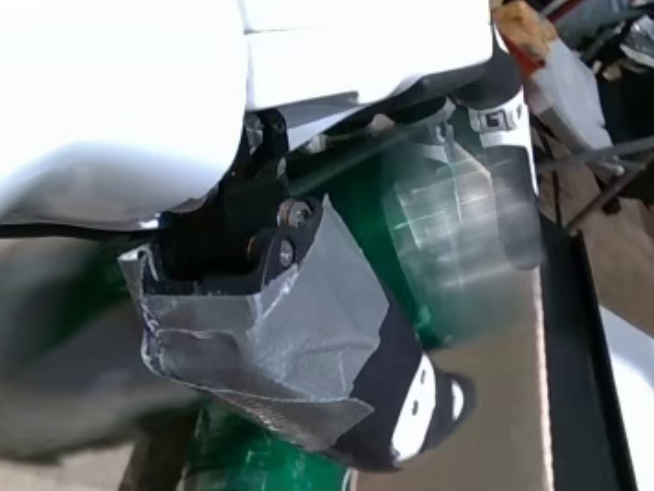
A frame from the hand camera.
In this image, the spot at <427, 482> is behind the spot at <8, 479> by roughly 5.0 centimetres.
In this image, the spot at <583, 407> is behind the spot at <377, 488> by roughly 16.3 centimetres.
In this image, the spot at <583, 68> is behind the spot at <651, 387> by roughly 121.7 centimetres.
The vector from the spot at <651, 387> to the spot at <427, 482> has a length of 33.7 centimetres.
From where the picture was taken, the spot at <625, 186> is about 160.0 centimetres away.
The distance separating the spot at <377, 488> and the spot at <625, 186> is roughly 151.1 centimetres.
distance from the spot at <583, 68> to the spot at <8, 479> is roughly 175.6 centimetres
